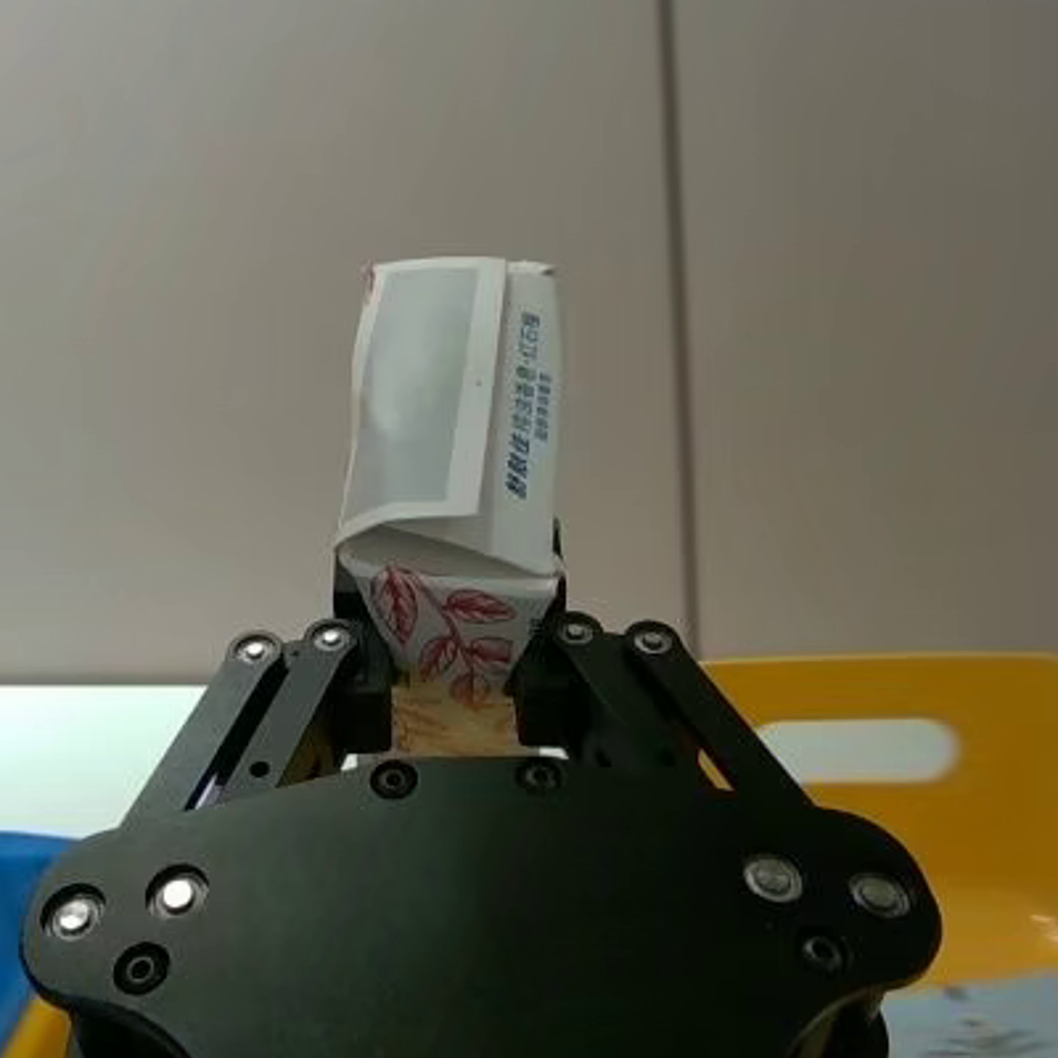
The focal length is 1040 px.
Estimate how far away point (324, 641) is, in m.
0.16
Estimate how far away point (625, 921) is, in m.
0.10
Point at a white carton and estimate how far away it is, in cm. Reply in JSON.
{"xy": [443, 546], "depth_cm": 15.3}
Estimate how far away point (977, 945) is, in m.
0.41
